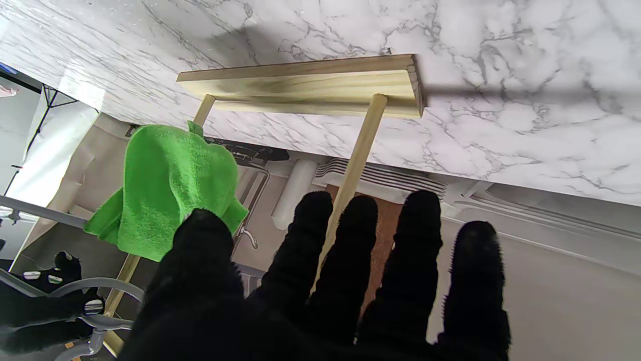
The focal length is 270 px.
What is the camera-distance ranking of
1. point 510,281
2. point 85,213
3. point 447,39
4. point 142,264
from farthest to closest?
point 85,213 → point 142,264 → point 510,281 → point 447,39

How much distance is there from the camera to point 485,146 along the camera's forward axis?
1.055 ft

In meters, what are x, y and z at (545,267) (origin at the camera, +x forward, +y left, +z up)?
(0.406, -0.347, -0.113)

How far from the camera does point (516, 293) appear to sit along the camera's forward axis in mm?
409

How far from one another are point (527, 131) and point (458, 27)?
0.149 metres

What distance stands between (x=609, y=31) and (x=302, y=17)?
0.197m

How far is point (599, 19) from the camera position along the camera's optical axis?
5.82 inches

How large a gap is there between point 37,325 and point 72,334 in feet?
0.131

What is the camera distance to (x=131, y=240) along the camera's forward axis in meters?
0.292

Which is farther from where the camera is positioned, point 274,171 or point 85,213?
point 85,213

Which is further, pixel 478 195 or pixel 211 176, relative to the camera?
pixel 478 195

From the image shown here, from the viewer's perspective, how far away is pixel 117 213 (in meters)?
0.295

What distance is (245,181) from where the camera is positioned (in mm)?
676

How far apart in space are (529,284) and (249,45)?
1.643 ft

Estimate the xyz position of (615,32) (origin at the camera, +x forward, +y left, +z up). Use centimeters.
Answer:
(15.1, -17.1, 9.1)

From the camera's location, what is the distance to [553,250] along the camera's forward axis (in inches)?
16.00

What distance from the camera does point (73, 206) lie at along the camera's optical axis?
0.809 m

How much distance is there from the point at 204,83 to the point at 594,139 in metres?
0.432

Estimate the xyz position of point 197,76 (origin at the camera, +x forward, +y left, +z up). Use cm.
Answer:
(36.9, 15.9, 15.5)

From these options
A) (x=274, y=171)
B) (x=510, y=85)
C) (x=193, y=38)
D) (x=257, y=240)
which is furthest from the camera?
(x=274, y=171)

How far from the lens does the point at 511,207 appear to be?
1.423 ft

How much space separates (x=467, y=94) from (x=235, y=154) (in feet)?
1.968

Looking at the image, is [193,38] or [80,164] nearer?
[193,38]
